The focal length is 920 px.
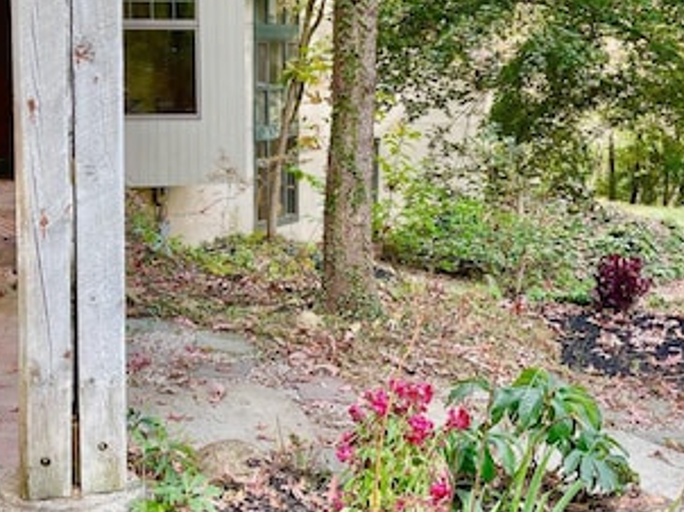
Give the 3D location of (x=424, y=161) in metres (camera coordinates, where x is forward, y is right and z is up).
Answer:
(10.56, 0.94, 1.09)

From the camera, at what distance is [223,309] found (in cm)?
645

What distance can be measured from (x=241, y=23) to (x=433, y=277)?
10.8 ft

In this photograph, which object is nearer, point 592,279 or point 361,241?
point 361,241

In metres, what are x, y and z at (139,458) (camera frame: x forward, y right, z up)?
(3.36, -0.74, -0.74)

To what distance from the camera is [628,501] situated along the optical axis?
355cm

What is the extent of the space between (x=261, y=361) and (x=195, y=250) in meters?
4.63

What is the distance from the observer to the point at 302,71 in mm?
9802

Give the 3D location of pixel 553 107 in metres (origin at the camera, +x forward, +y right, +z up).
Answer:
(7.81, 1.79, 1.26)

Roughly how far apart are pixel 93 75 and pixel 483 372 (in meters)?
3.46

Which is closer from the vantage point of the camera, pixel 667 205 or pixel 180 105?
pixel 180 105

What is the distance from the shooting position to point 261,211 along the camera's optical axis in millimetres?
11675

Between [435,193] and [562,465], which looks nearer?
[562,465]

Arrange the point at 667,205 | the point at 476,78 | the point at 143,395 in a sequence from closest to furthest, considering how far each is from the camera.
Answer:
the point at 143,395 → the point at 476,78 → the point at 667,205

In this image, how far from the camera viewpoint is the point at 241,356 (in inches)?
209

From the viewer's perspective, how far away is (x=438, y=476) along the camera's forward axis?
2769 millimetres

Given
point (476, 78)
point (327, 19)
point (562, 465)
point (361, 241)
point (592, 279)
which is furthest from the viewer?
point (327, 19)

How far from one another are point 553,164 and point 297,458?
6.01 m

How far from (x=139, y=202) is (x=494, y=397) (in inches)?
293

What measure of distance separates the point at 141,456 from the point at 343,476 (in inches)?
30.6

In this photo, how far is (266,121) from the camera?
1092cm

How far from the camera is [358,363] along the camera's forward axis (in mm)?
5402

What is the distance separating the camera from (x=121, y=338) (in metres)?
2.95
